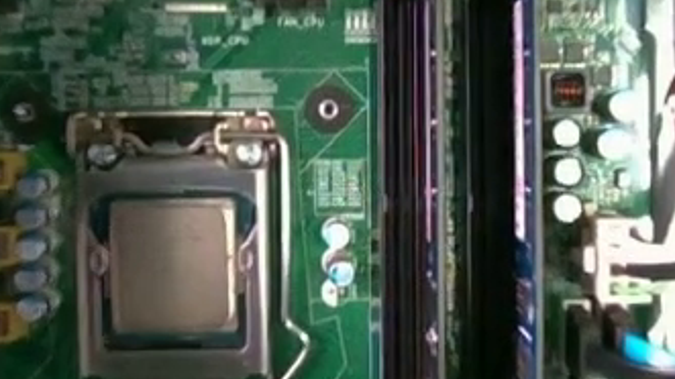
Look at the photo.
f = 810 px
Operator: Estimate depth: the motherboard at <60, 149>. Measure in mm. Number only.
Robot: 200
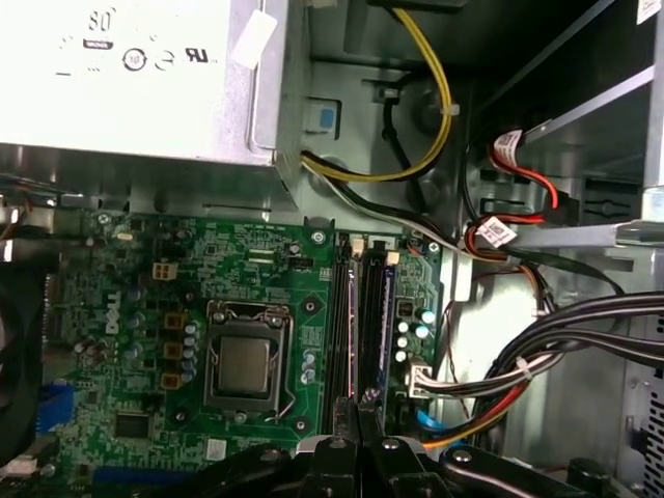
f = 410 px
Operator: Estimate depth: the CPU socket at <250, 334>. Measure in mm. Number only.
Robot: 251
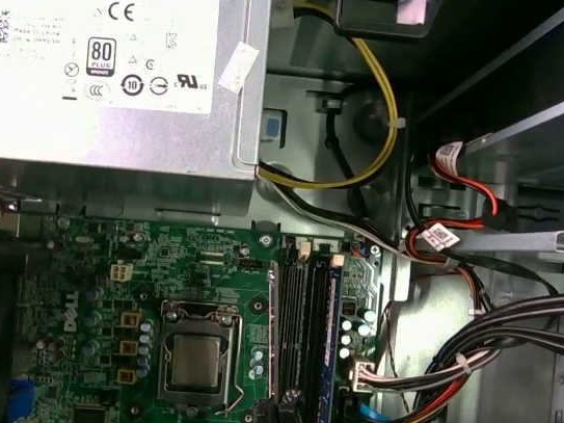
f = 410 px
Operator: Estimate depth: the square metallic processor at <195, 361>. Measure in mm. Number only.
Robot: 265
